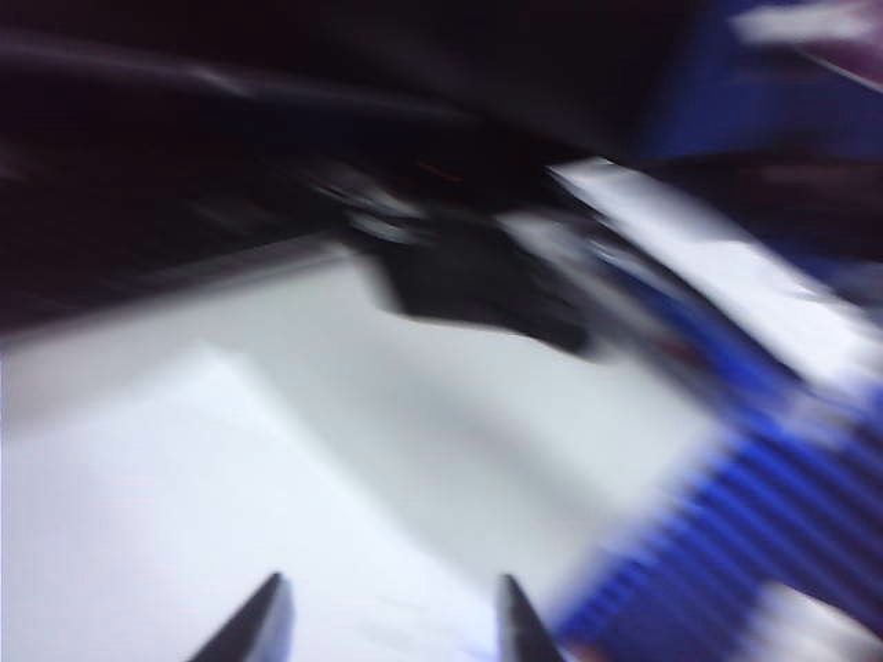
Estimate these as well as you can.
**Question:** Would a move to the left bring the gripper in line with the paper seen at 153,512? Return a boolean.
**Answer:** True

**Question:** Tell me how much farther the gripper must advance to line up with the paper seen at 153,512.
**Answer:** Measured along the approach axis, the fingertips are short of the paper seen at 153,512 by 7.3 inches.

